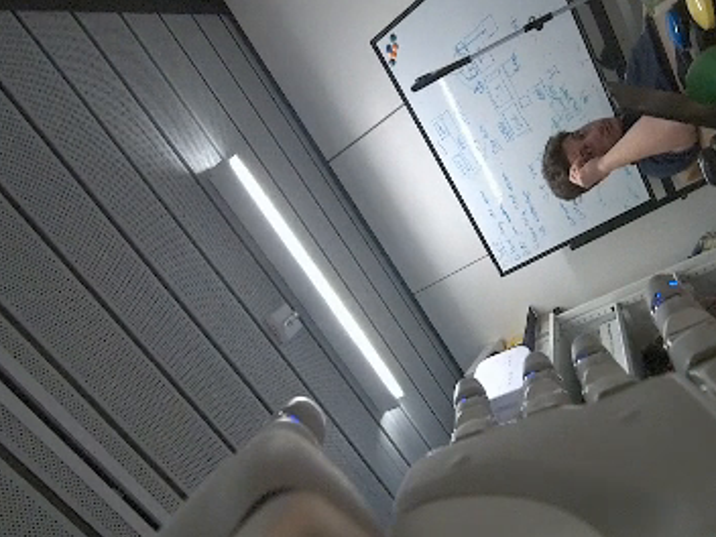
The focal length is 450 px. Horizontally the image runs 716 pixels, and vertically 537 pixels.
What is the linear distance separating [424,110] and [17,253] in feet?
5.020

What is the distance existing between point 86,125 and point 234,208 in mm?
533

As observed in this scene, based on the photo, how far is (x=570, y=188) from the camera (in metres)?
1.413

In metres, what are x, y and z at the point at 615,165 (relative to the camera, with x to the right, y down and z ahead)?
(0.724, -0.269, 1.168)

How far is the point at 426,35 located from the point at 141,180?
1.241m

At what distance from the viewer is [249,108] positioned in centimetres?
240.1

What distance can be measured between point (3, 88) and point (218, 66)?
37.54 inches

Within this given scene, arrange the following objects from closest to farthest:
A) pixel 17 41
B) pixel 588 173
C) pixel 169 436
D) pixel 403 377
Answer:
1. pixel 588 173
2. pixel 169 436
3. pixel 17 41
4. pixel 403 377

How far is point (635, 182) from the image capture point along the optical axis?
1.818 m

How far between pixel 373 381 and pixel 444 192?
1.040 meters

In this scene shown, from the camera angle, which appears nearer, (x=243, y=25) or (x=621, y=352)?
(x=621, y=352)

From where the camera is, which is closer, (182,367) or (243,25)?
(182,367)

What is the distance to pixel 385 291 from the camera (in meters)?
2.656

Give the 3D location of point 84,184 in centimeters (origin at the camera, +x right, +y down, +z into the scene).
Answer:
(-82.4, -23.5, 162.4)

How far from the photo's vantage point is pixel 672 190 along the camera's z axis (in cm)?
179.2

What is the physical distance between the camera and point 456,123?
2068mm

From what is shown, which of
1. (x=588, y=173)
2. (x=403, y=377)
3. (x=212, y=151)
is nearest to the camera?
(x=588, y=173)

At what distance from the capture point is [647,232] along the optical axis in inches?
82.61

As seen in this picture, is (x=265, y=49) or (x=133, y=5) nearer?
(x=133, y=5)

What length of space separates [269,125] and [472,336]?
63.44 inches

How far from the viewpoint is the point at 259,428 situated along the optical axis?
170.0 centimetres

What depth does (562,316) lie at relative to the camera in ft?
7.416

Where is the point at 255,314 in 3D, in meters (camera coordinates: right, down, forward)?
(-0.386, 0.172, 1.906)
